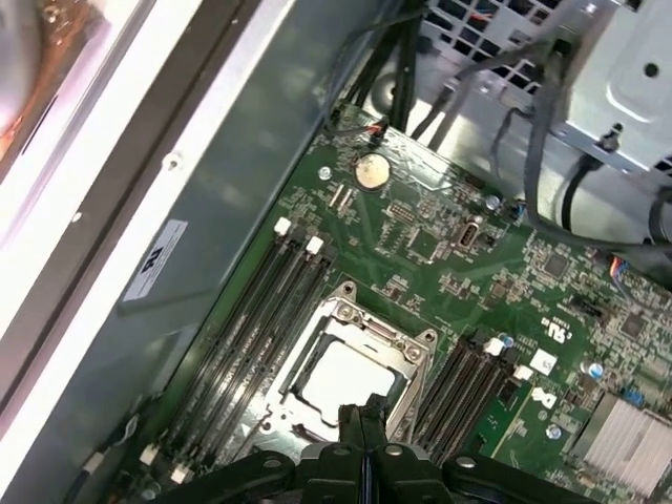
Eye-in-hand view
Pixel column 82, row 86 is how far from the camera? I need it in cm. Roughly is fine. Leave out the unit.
27

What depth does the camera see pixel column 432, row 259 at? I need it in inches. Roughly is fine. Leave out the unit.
10

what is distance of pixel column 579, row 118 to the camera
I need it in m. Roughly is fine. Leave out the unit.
0.17

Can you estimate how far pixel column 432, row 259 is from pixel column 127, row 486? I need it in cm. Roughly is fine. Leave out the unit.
23

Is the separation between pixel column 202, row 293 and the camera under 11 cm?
nope

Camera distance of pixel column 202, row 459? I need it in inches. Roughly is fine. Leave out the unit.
9

